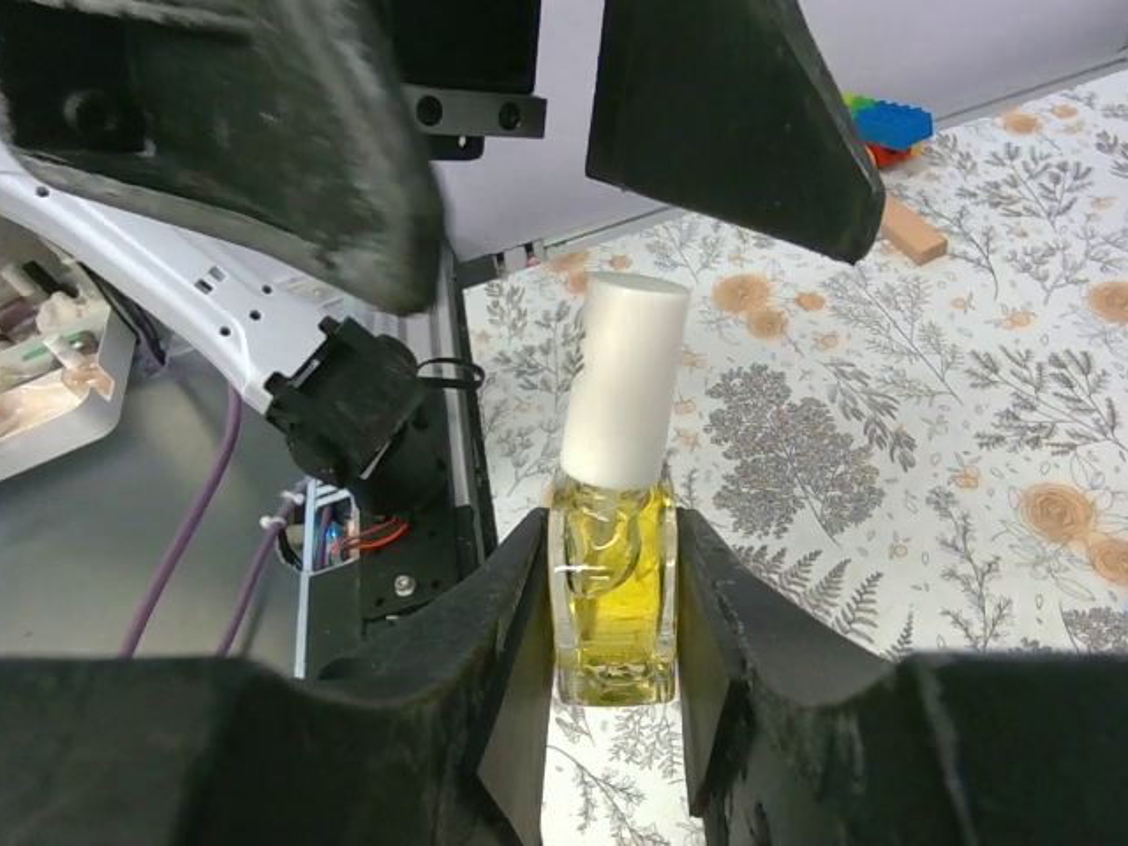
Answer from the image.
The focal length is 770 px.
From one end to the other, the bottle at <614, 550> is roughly 6.6 cm.
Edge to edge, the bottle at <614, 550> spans 1.9 cm.
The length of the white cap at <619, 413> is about 3.1 cm.
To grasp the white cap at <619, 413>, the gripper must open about 1.4 cm.
